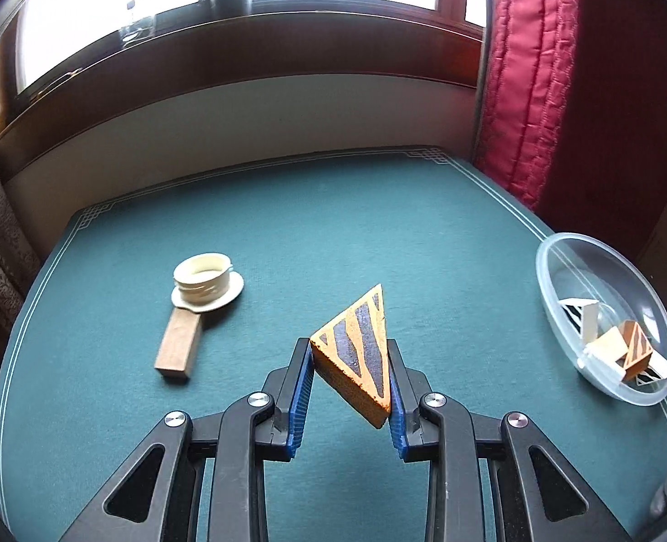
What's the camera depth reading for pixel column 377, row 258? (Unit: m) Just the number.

0.268

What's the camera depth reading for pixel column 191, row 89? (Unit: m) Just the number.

0.331

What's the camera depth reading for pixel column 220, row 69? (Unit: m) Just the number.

0.323

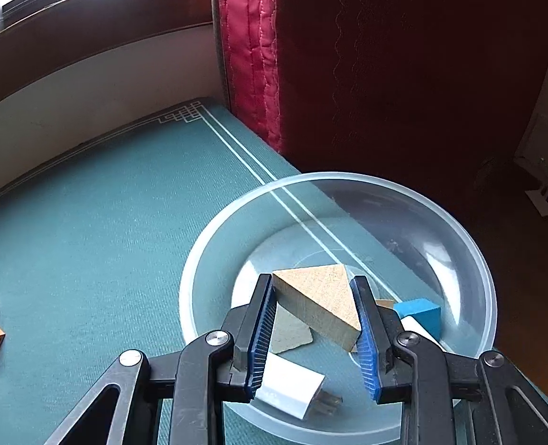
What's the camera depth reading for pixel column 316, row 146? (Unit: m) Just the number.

0.362

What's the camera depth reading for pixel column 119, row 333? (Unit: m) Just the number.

0.202

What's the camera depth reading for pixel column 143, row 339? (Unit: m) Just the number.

0.200

